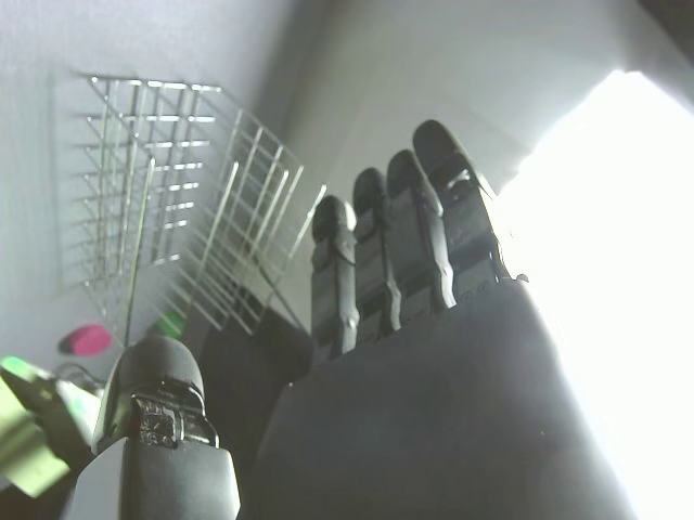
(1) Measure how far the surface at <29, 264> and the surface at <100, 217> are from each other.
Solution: 2.7 inches
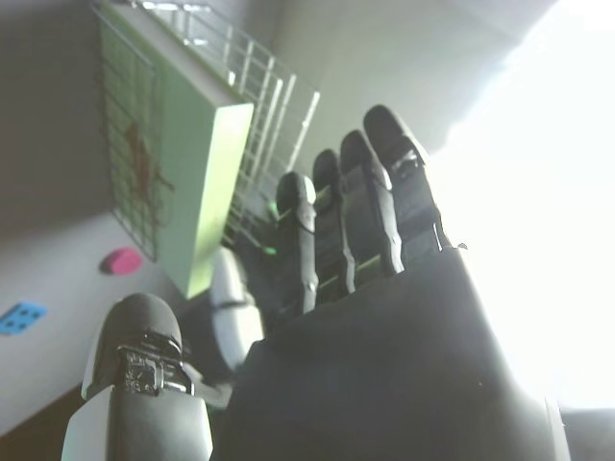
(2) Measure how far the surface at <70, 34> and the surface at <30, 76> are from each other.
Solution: 1.7 inches
